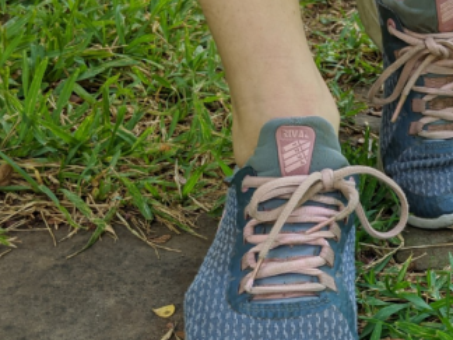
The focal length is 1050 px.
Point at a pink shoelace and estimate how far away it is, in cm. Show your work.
Position in the image: (313, 221)
Edges: (238, 287), (380, 172)
Size in pixels = √((380 - 238)² + (287 - 172)²) = 183 px
Real size ≈ 10.8 cm
Depth = focal length × real size / size in pixels = 1050 × 10.8 / 183 = 62.0 cm
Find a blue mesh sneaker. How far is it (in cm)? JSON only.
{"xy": [283, 290], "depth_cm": 60.3}
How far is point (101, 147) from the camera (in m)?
0.802
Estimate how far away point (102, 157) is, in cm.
80.3
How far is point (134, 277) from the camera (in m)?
0.704
